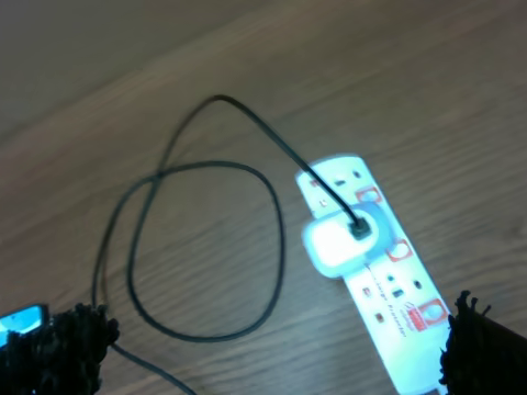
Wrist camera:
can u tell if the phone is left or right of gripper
left
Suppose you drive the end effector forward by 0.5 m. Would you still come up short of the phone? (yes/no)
No.
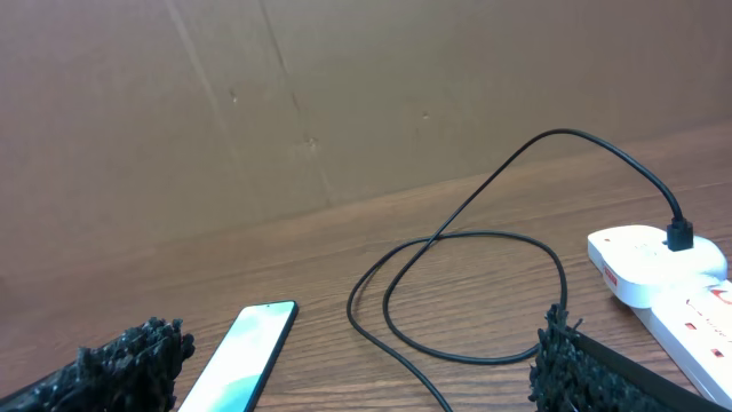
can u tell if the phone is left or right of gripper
left
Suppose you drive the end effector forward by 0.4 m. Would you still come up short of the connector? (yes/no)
No.
